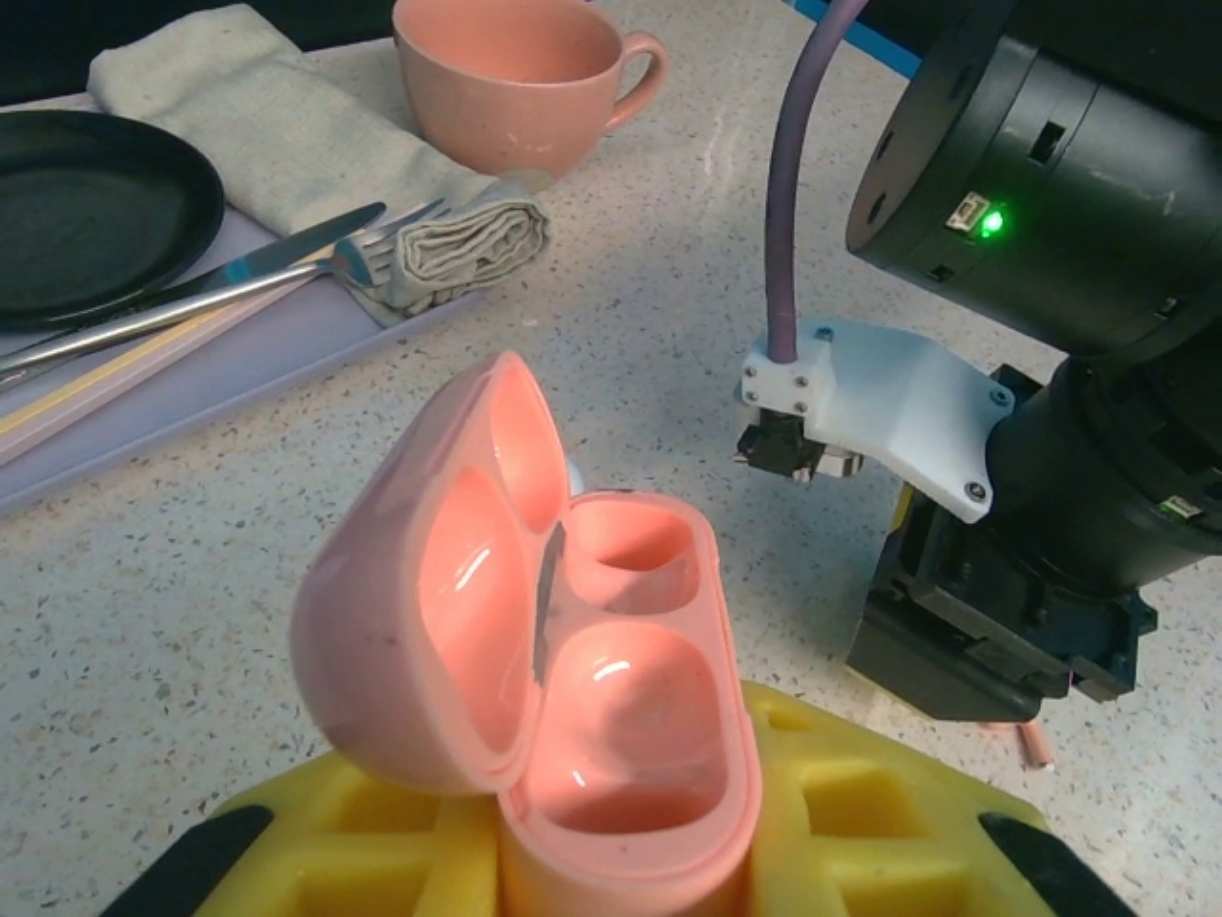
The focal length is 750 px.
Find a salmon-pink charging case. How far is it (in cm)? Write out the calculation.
Pixel: (506, 639)
Endpoints: (369, 486), (746, 851)
Size in the image = √((746 - 369)² + (851 - 486)²) = 525 px
Physical size ≈ 4.3 cm
Depth = focal length · physical size / size in the image = 750 · 4.3 / 525 = 6.1 cm
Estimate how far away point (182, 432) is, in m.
0.282
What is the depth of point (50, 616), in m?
0.241
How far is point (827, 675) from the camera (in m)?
0.276
